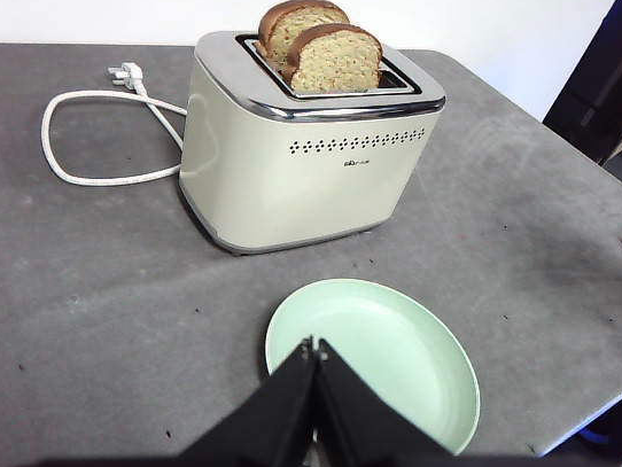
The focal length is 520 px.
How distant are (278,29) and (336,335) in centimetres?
29.3

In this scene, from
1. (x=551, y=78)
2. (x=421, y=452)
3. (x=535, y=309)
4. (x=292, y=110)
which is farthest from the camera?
(x=551, y=78)

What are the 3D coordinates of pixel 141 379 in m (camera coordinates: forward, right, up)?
(0.420, -0.137, -0.118)

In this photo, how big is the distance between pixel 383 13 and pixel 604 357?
79.6 cm

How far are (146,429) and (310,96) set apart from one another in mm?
302

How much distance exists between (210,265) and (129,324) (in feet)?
0.345

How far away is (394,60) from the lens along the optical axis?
0.579m

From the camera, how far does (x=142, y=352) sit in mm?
438

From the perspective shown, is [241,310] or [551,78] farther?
[551,78]

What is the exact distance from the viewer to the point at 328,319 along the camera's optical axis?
1.669ft

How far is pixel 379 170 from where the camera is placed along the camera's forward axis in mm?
547

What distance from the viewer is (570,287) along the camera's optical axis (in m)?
0.668

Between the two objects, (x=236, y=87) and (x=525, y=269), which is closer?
(x=236, y=87)

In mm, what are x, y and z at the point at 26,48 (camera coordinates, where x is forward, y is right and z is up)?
(742, -397, 258)

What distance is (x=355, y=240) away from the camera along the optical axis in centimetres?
62.3

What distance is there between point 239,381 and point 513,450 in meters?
0.253

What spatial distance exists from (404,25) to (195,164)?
782 millimetres

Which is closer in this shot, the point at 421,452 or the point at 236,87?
the point at 421,452

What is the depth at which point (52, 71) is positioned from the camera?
717mm

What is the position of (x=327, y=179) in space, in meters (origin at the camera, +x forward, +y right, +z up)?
(0.513, 0.016, 0.053)

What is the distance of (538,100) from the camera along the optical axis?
1664 millimetres

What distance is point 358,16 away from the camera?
1059mm

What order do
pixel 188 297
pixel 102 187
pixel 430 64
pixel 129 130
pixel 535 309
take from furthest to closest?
pixel 430 64 → pixel 129 130 → pixel 535 309 → pixel 102 187 → pixel 188 297
